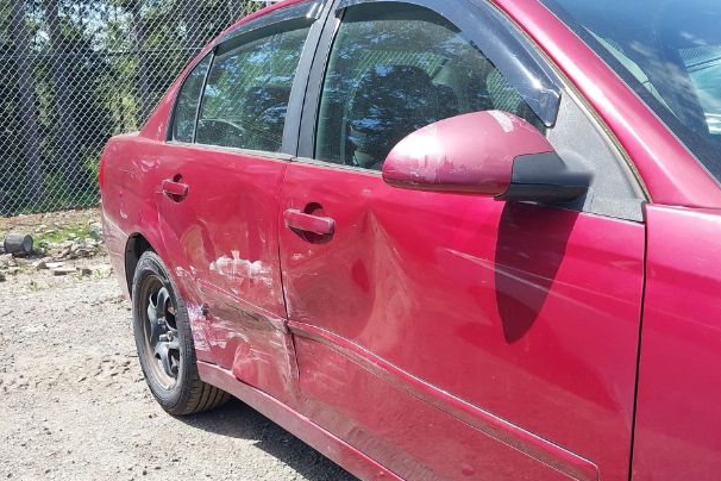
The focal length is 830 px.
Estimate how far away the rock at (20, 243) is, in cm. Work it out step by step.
Opposite edges: (2, 244), (33, 244)
Real span ≈ 28.6 cm
Span in the image = 33 - 2 = 31 px
Depth = focal length · real span / span in the image = 830 · 28.6 / 31 = 765.7 cm
